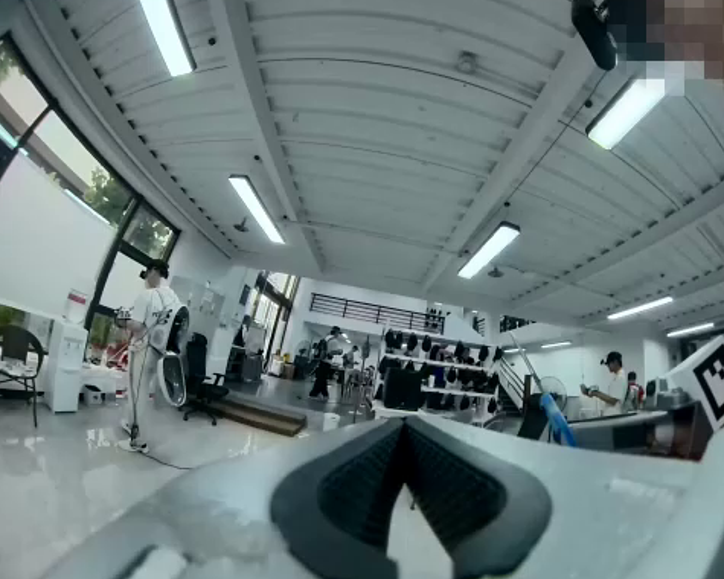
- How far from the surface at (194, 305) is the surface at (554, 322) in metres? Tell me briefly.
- The Euclidean distance from the surface at (554, 322) to the surface at (194, 305) measures 6.31 metres.
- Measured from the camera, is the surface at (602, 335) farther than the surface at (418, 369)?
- Yes.
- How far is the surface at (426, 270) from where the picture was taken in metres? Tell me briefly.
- The estimated depth of the surface at (426, 270) from the camera is 3.57 metres.
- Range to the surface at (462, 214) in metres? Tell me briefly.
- The distance between the lens and the surface at (462, 214) is 2.16 metres.
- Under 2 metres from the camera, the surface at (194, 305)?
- No.
